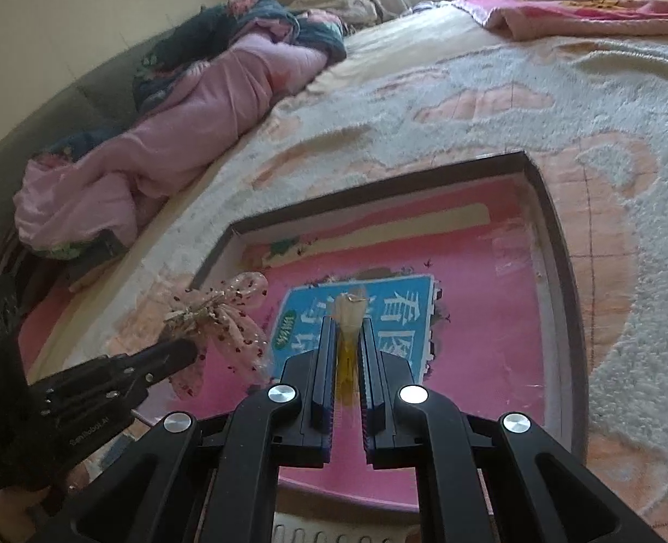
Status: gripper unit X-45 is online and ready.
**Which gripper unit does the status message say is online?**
The gripper unit that is online is X-45.

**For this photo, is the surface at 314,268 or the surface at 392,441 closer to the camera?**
The surface at 392,441, I think.

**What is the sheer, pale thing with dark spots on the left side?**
It is a bow made of sheer, spotted fabric.

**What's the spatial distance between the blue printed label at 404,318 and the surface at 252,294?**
Approximately 4.0 inches.

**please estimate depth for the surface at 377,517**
I'd say 4.3 inches.

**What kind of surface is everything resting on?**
Things are resting on what looks like a bed covered with a soft, patterned blanket.

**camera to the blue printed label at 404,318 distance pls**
I'd estimate 8.1 inches.

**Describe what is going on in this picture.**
A black two-fingered gripper is holding a small, pale yellowish item above a shallow pink-lined box. Another black gripper on the left is by a sheer bow with dark spots. Behind them are a patterned blanket and a heap of rumpled pink and dark cloth.

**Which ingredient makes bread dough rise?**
Yeast.

